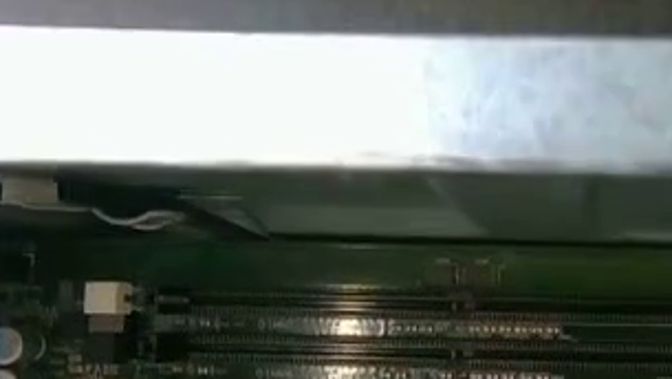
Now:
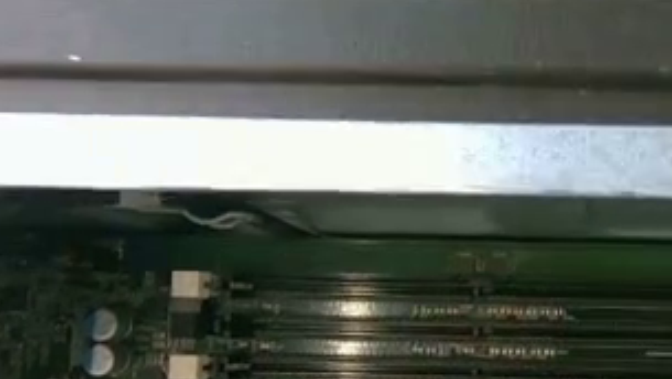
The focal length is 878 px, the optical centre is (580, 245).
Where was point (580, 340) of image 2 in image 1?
[579, 364]
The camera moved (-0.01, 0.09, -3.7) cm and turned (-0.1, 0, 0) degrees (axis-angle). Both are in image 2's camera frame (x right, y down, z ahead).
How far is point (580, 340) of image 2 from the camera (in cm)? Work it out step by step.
Same point in image 1: (579, 364)
Lens distortion: small
With the camera's turn undone = (579, 364) rotated by (0.1, 0, 0) degrees = (579, 362)
Disparity in y = 362 - 340 = 22 px
Pixels from centre = 362 - 245 = 117 px
Depth = (focal length * move down - pixels from centre * move ahead) / disparity = (878 * 0.09 - 117 * (-3.7)) / 22 = (79.02 - (-432.9)) / 22 = 511.92 / 22 = 23.3 cm
